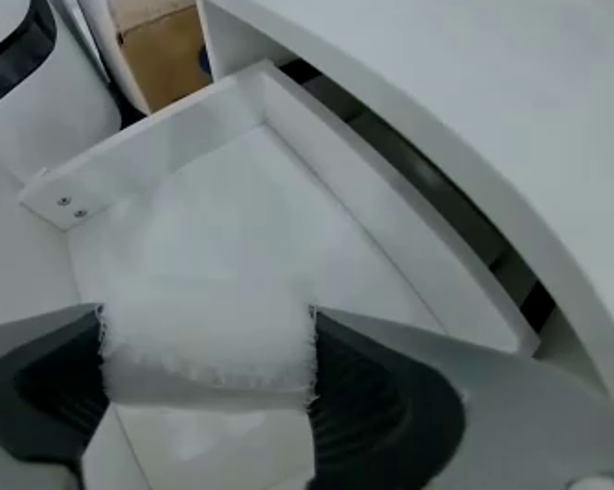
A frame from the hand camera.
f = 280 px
Query: Compare the depth of pixel x=238, y=116 and pixel x=102, y=39; which is closer to the camera?
Result: pixel x=238, y=116
Query: What's the distance from my viewpoint to pixel x=329, y=160 in centimeters?
Result: 26.0
Query: Please determine how far apart pixel x=102, y=39 and pixel x=329, y=160 are. Give it in centimeters.
Result: 74.0
